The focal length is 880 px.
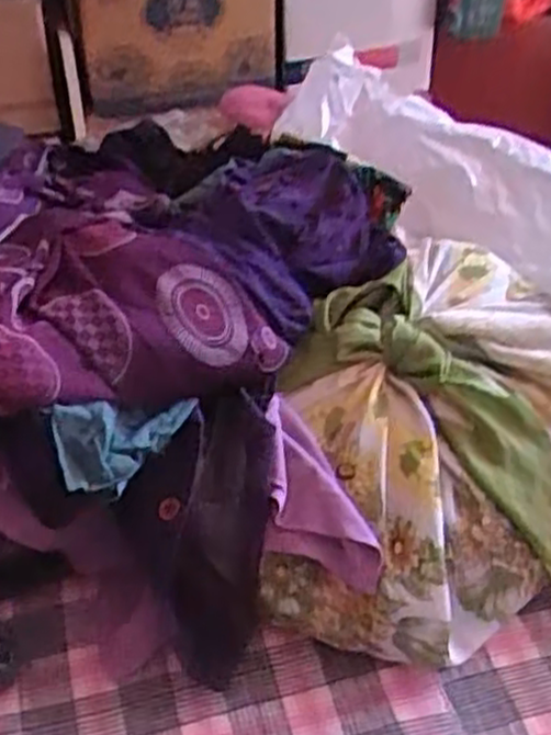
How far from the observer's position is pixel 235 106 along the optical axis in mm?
978

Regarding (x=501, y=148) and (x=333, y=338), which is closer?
(x=333, y=338)

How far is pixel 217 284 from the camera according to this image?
680mm

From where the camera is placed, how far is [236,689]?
0.631 meters

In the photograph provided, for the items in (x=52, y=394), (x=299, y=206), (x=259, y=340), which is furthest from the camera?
(x=299, y=206)

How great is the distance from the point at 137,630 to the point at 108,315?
0.785 feet

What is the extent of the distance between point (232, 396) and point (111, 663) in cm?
22.7

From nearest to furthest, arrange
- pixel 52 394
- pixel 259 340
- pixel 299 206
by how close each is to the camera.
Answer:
pixel 52 394 < pixel 259 340 < pixel 299 206

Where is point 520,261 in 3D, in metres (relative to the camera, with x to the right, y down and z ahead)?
(0.227, -0.097, 0.833)

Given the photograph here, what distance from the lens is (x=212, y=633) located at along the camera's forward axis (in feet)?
2.104

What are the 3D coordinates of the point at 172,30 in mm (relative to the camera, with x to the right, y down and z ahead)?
(-170, -553, 1507)

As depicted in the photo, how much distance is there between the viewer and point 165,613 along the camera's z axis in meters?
0.650

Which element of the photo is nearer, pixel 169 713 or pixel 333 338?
pixel 169 713

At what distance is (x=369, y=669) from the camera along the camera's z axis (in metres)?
0.637

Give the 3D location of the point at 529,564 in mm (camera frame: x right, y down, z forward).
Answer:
(187, 145, 639)

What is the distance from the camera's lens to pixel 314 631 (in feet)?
2.084

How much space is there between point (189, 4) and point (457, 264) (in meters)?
0.907

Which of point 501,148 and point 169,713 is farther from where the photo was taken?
point 501,148

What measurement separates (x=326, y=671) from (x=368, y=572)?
3.39 inches

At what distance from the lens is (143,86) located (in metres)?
1.683

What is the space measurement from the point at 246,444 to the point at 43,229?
0.237m

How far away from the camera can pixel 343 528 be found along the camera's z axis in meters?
0.618

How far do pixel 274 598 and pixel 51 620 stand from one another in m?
0.191
